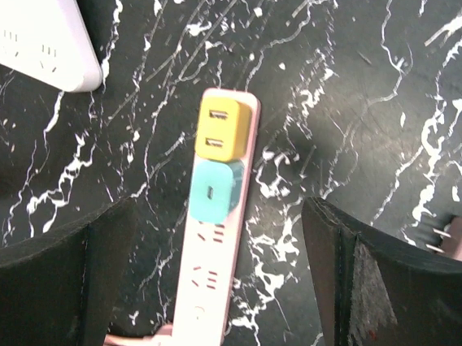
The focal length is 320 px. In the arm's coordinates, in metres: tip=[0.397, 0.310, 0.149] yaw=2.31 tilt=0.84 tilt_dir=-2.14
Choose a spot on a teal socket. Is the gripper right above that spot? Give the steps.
Teal socket: pixel (216, 181)
Spot straight below the gripper: (264, 174)
Gap right in the image: about -0.021 m
Gap up in the image: about 0.001 m
Image right, in the arm's axes = (cos(yaw), sin(yaw)) = (cos(2.31), sin(2.31)) = (-0.674, 0.739)
Image up, in the arm's axes = (-sin(yaw), cos(yaw)) = (-0.739, -0.674)
Move = gap right * image right + gap up * image up = -0.021 * (-0.674, 0.739) + 0.001 * (-0.739, -0.674) = (0.013, -0.016) m
New position = tip + move = (0.397, 0.310) + (0.013, -0.016) = (0.410, 0.294) m
Length of the move = sqrt(0.013^2 + (-0.016)^2) = 0.021 m
Lined up (within 0.02 m)? 0.021 >= 0.02, so no
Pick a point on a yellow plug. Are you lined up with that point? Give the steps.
Yellow plug: pixel (224, 122)
Spot straight below the gripper: (264, 174)
Gap right in the image: about -0.015 m
Gap up in the image: about 0.040 m
Image right, in the arm's axes = (cos(yaw), sin(yaw)) = (cos(2.31), sin(2.31)) = (-0.674, 0.739)
Image up, in the arm's axes = (-sin(yaw), cos(yaw)) = (-0.739, -0.674)
Move = gap right * image right + gap up * image up = -0.015 * (-0.674, 0.739) + 0.040 * (-0.739, -0.674) = (-0.019, -0.038) m
New position = tip + move = (0.397, 0.310) + (-0.019, -0.038) = (0.378, 0.272) m
Length of the move = sqrt((-0.019)^2 + (-0.038)^2) = 0.042 m
Lined up (within 0.02 m)? 0.042 >= 0.02, so no
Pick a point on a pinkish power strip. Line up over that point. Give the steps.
Pinkish power strip: pixel (207, 266)
Spot straight below the gripper: (264, 174)
Gap right in the image: about -0.042 m
Gap up in the image: about -0.076 m
Image right, in the arm's axes = (cos(yaw), sin(yaw)) = (cos(2.31), sin(2.31)) = (-0.674, 0.739)
Image up, in the arm's axes = (-sin(yaw), cos(yaw)) = (-0.739, -0.674)
Move = gap right * image right + gap up * image up = -0.042 * (-0.674, 0.739) + (-0.076) * (-0.739, -0.674) = (0.084, 0.020) m
New position = tip + move = (0.397, 0.310) + (0.084, 0.020) = (0.481, 0.330) m
Length of the move = sqrt(0.084^2 + 0.020^2) = 0.086 m
Lined up already (within 0.02 m)? 0.086 >= 0.02, so no
